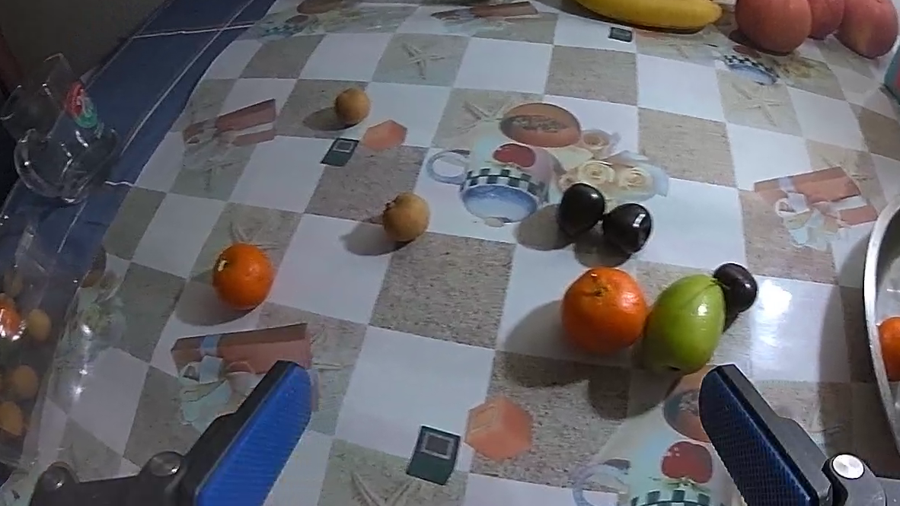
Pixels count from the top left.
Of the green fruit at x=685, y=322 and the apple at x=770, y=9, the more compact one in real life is the green fruit.
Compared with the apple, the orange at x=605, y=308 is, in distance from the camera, closer.
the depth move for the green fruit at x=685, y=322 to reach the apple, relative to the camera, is farther
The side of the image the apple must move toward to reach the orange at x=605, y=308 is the left.
